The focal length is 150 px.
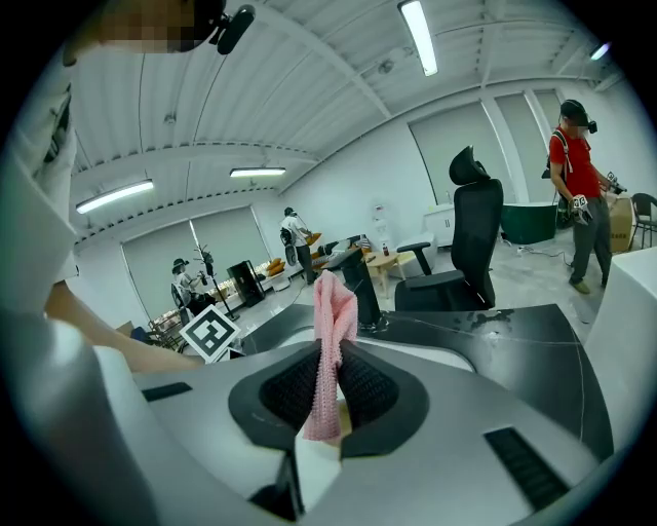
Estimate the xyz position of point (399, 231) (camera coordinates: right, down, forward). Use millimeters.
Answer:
(1419, -689, 3082)

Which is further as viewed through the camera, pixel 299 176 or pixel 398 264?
pixel 299 176

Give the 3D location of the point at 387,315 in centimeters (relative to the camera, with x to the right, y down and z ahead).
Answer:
(13.1, 12.3, 34.8)

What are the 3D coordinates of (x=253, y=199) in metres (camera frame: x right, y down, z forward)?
(-2.214, -1.800, 3.866)

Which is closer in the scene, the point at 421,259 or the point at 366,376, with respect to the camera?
the point at 366,376

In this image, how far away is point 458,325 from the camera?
0.233 m

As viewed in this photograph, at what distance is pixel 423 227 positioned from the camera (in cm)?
280.3

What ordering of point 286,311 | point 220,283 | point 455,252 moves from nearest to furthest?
point 286,311 → point 455,252 → point 220,283

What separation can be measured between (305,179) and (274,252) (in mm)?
2212

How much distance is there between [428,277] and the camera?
57.5cm

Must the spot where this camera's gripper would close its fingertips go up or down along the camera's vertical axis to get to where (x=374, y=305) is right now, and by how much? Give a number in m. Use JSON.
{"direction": "down", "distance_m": 0.039}

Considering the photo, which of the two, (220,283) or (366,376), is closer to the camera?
(366,376)

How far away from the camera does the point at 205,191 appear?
2733 millimetres

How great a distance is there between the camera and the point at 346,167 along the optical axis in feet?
10.494

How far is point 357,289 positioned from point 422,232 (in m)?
3.178

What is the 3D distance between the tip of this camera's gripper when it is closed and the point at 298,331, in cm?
38.0

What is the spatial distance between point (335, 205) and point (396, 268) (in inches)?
92.09

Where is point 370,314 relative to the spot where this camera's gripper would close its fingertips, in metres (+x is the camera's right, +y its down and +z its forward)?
(0.089, 0.057, 0.217)

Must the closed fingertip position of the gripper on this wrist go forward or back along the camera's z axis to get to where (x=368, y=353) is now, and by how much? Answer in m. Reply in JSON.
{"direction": "back", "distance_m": 0.025}

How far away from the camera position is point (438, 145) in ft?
7.109

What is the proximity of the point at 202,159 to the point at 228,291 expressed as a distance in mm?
2897

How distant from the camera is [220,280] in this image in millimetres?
3263

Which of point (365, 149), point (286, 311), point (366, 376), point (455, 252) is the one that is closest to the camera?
point (366, 376)

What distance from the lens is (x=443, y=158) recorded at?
2.219m

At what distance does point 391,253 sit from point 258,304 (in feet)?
10.200

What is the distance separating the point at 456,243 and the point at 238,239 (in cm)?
430.6

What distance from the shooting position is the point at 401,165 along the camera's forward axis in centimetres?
262.6
